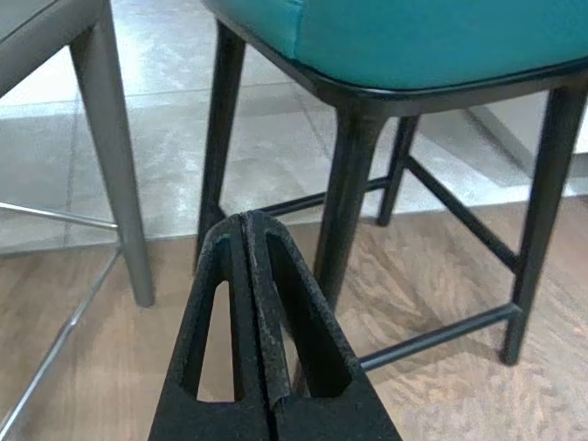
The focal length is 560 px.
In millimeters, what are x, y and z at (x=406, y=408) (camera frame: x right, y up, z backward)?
(166, -285, -874)

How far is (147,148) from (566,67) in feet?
3.23

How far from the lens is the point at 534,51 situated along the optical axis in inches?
19.43

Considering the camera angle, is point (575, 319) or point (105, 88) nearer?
point (105, 88)

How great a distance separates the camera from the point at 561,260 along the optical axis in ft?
3.78

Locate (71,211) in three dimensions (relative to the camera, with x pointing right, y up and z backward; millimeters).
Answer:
(-473, 19, -1141)

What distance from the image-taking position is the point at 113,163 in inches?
29.21

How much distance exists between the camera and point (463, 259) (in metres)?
1.13

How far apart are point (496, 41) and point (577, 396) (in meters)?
0.67

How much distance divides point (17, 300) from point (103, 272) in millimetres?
249

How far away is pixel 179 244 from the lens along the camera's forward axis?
1095 mm

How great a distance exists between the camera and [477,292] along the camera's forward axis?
1.07 metres

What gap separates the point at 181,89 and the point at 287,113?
0.31 meters

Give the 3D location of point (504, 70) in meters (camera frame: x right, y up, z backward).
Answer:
(0.166, 0.120, -0.496)

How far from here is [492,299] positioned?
1061mm

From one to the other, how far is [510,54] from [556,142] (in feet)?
0.82

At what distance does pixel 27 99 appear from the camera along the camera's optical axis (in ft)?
4.78

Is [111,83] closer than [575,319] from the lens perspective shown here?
Yes

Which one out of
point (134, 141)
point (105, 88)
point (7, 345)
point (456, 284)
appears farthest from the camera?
point (134, 141)

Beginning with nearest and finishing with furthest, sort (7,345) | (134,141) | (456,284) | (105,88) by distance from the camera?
(105,88) < (7,345) < (456,284) < (134,141)

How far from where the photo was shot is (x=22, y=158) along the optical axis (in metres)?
1.26

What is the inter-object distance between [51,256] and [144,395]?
370 mm

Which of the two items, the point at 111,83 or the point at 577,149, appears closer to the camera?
the point at 111,83
